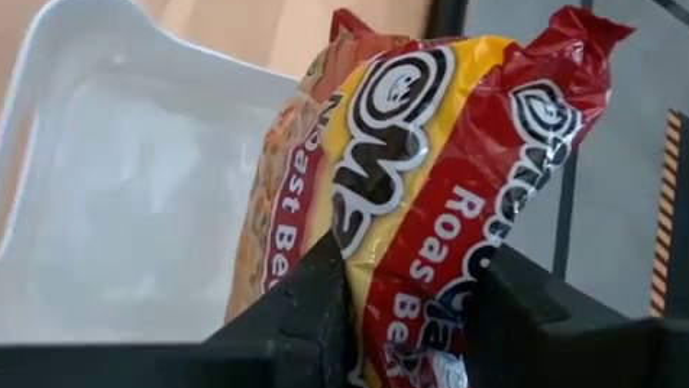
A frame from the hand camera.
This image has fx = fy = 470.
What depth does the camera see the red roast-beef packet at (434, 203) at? 7.9 centimetres
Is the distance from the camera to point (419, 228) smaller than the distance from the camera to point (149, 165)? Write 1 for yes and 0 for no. 1
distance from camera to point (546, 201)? 153.7 centimetres
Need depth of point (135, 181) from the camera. 22.8 centimetres
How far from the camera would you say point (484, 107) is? 8.0 centimetres
